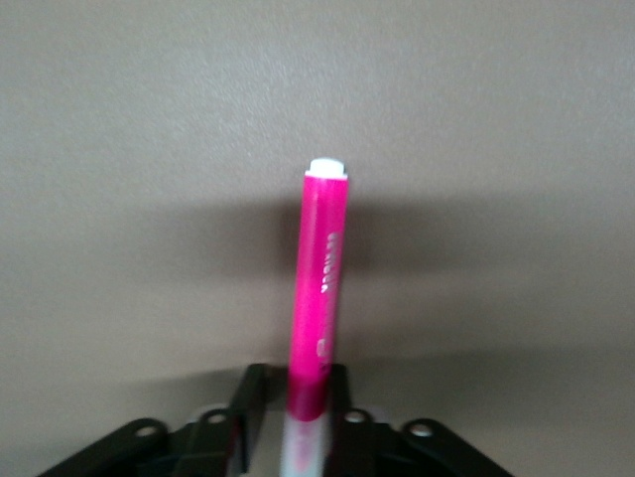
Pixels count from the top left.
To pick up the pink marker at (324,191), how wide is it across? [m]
0.014 m

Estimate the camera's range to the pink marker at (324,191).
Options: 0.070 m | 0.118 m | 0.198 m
0.118 m

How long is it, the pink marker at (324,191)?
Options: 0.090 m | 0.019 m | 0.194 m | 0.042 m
0.090 m

